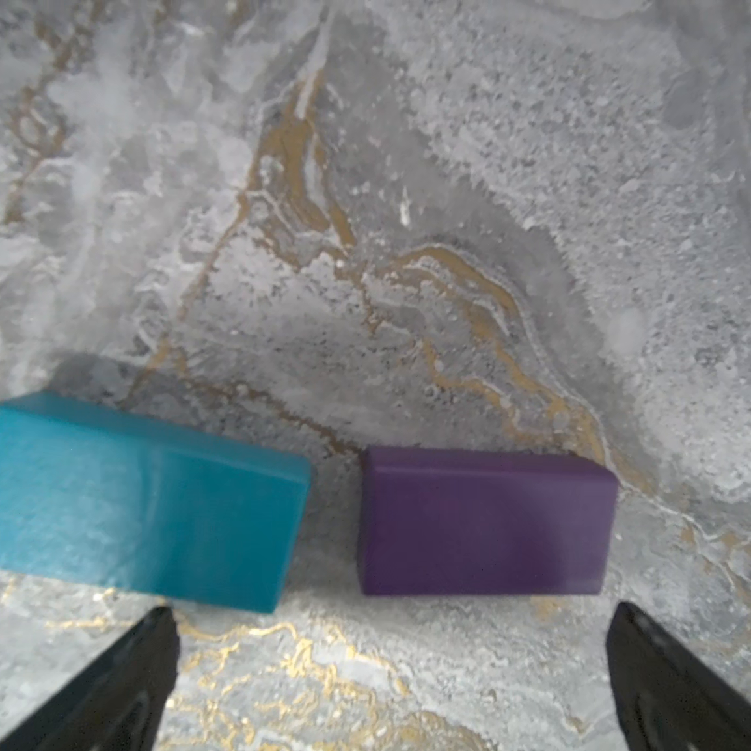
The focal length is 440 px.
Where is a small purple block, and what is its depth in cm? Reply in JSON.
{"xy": [483, 521], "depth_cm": 10.3}
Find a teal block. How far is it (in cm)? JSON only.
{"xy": [132, 500], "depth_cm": 8.6}
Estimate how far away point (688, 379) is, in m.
0.13
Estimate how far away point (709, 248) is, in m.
0.12
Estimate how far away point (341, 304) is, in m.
0.10
